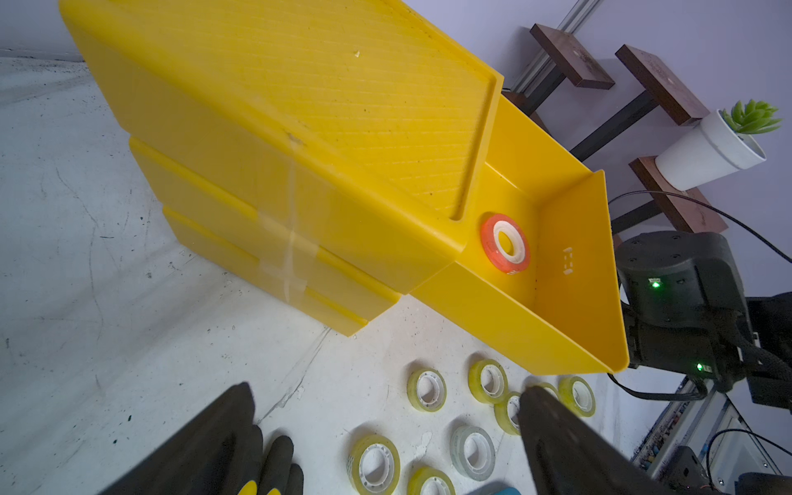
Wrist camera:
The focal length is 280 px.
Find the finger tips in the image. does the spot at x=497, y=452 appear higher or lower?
lower

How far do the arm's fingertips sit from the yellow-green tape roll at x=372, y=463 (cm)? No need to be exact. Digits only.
24

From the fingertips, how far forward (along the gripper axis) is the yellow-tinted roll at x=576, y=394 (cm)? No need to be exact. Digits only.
20

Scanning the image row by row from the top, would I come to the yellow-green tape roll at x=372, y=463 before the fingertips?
no

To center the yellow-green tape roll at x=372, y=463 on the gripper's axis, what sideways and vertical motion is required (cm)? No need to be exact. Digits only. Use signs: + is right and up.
(-2, -22)

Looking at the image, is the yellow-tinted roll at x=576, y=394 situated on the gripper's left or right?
right

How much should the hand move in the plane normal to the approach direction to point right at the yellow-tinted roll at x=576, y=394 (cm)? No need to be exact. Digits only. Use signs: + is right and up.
(26, -27)

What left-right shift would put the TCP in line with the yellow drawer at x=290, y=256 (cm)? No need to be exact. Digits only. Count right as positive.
-7

